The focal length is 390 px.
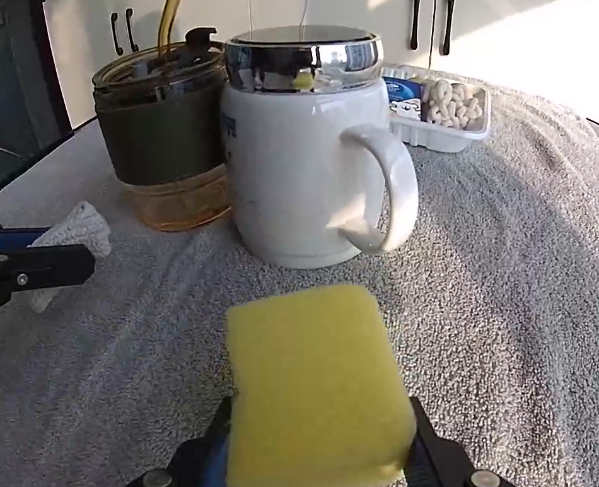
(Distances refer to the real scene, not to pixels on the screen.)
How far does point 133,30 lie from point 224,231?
93.7cm

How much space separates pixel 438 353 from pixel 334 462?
0.100 metres

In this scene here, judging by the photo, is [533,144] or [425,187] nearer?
[425,187]

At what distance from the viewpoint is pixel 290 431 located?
93 mm

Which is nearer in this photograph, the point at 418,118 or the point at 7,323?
the point at 7,323

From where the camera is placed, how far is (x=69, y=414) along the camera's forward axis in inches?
5.80

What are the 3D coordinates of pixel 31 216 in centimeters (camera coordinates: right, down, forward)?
(-24.4, -3.5, 29.3)

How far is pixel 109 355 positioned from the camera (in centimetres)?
17.4

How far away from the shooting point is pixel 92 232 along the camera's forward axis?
16.5 cm

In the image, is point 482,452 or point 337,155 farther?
point 337,155

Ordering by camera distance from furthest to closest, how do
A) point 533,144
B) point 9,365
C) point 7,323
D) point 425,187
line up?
point 533,144, point 425,187, point 7,323, point 9,365

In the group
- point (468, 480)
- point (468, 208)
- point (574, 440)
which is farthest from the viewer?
point (468, 208)

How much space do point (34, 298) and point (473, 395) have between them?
21.6cm

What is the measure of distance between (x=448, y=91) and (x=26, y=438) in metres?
0.416

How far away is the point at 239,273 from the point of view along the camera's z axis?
214 mm

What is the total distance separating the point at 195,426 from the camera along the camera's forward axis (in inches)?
5.68

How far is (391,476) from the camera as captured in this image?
8.7 cm

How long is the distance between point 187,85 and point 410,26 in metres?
0.629

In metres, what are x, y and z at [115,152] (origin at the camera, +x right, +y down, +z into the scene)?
(-0.112, -0.059, 0.214)

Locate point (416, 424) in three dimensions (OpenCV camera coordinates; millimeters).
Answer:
(31, 48, 91)

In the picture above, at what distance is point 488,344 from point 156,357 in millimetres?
163

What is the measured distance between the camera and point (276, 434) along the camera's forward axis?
9.2 centimetres

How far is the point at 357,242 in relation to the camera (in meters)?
0.192
